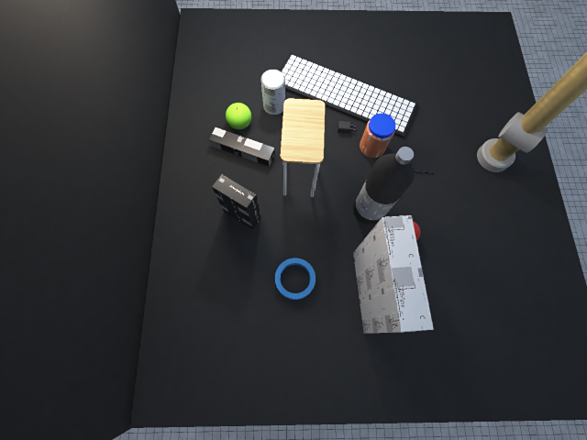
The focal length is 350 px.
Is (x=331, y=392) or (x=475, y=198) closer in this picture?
(x=331, y=392)

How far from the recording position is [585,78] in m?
0.713

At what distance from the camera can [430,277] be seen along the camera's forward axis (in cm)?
90.2

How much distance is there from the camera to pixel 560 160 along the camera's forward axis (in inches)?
71.89

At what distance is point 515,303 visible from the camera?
2.904 ft

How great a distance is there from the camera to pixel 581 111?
6.329 ft

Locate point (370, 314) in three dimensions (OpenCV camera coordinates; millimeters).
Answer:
(172, 214, 780)

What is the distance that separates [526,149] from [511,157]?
102 mm

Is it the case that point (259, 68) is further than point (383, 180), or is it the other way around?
point (259, 68)

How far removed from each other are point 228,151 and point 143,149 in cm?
22.7

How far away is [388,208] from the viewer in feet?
2.733

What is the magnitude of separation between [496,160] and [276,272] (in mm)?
691

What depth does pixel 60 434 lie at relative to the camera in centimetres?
55.9

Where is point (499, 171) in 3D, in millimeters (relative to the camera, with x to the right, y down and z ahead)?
(593, -139, 998)

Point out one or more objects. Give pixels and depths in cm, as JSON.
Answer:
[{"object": "can", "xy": [273, 92], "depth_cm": 94.6}, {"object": "keyboard", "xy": [346, 93], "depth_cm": 105.9}, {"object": "box", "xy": [392, 279], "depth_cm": 60.9}]

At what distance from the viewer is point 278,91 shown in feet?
3.109

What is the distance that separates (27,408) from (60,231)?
258mm
